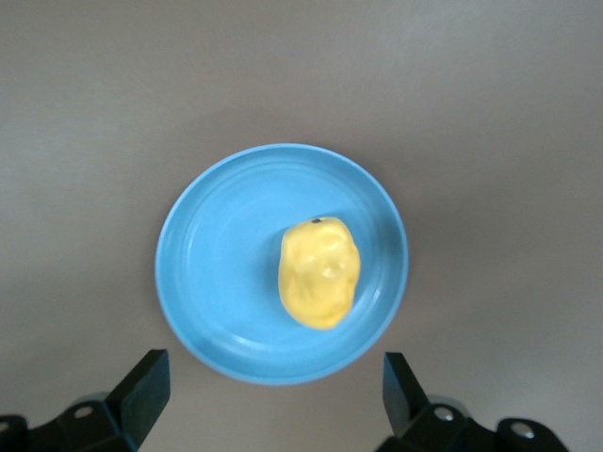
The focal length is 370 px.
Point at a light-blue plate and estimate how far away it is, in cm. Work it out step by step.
Location: (219, 249)
Edges: (155, 264), (407, 264)
Apparent size = 407 - 155 = 252 px
Actual size ≈ 19.8 cm
Depth = focal length * actual size / apparent size = 370 * 19.8 / 252 = 29.1 cm
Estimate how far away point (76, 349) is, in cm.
29.5
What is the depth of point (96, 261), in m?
0.283
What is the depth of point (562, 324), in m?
0.367
